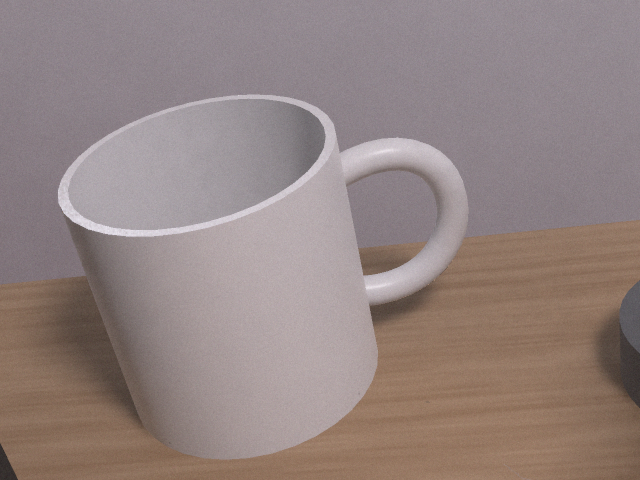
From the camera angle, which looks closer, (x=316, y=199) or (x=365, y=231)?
(x=316, y=199)

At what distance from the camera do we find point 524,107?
66.1cm

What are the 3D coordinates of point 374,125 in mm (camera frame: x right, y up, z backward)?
(37, 78, -678)

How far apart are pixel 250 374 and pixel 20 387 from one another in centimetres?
10.8

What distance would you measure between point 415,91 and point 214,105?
35.9cm

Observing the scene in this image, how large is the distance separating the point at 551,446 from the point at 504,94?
0.413 meters

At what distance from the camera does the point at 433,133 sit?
0.678 meters

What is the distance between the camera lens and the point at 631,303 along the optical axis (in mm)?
291

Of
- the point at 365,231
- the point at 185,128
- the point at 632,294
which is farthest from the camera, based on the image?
the point at 365,231

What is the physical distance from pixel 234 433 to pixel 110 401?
5.9 centimetres

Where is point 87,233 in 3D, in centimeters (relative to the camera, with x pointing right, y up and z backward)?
(-6.2, 0.2, -26.6)

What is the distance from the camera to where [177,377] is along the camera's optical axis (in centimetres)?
28.2

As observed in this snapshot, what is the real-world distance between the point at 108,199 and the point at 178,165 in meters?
0.028

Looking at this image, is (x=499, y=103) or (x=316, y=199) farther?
(x=499, y=103)

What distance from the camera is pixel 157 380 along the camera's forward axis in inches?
11.30

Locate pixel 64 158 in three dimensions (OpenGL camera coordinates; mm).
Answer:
(-184, 59, -715)

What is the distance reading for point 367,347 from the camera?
30.9cm

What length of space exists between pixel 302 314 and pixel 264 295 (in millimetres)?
15

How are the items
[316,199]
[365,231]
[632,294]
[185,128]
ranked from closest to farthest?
1. [316,199]
2. [632,294]
3. [185,128]
4. [365,231]

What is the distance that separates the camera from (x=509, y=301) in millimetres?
336

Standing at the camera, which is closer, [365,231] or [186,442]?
[186,442]

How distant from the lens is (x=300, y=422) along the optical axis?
29.3 cm

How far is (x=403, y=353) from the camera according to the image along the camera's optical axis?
0.323 meters
